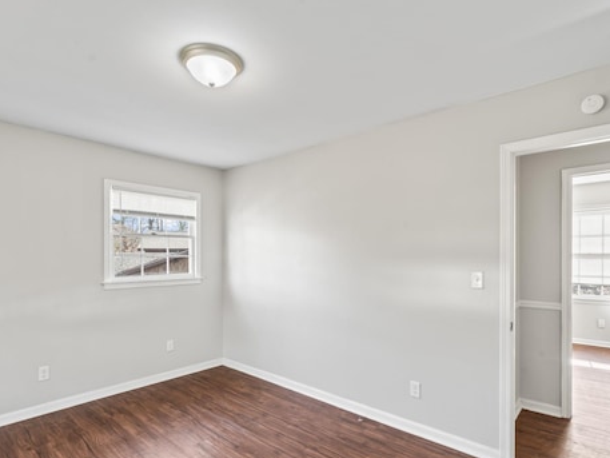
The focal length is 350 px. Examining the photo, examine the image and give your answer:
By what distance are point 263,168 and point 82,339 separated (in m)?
2.55

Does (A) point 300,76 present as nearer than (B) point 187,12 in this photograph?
No

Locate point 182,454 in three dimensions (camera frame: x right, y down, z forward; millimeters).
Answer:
(-875, 1616, 2461)

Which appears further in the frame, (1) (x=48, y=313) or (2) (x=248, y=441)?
(1) (x=48, y=313)

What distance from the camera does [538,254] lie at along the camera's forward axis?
331 cm

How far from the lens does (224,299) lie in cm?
459

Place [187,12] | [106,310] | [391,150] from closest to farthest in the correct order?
[187,12] < [391,150] < [106,310]

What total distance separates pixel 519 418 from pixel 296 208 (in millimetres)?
2847

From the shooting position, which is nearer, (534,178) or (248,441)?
(248,441)

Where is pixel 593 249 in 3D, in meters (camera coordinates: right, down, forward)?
(4.66, 0.33, 5.51)

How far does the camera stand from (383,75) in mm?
2260

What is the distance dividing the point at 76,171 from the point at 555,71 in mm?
3956

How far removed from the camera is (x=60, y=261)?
3.34 metres

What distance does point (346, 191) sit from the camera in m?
3.34

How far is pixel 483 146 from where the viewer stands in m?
2.51

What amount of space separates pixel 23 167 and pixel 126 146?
0.88 metres

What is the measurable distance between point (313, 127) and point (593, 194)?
16.5 feet

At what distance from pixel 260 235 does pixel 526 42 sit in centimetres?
303

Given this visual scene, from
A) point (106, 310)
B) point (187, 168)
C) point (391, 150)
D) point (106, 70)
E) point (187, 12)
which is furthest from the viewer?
point (187, 168)

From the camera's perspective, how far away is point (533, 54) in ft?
6.49

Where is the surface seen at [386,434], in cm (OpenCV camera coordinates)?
(65, 164, 270)

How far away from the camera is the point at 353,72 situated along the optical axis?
7.34 ft

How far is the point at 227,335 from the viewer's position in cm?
451
